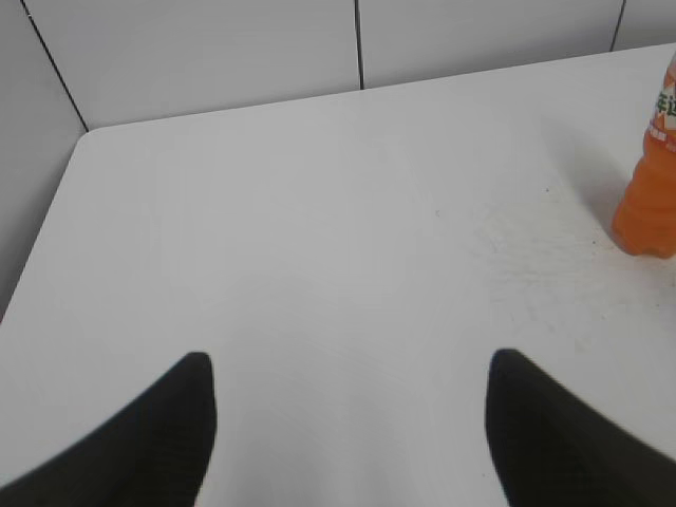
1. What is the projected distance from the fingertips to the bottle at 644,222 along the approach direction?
Roughly 33.3 centimeters.
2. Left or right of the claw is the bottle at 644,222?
Right.
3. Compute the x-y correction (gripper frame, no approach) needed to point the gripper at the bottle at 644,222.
Right by 26.2 centimeters, then down by 7.7 centimeters.
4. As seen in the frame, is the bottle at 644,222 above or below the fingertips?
Above.
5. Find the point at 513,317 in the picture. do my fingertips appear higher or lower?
Lower.
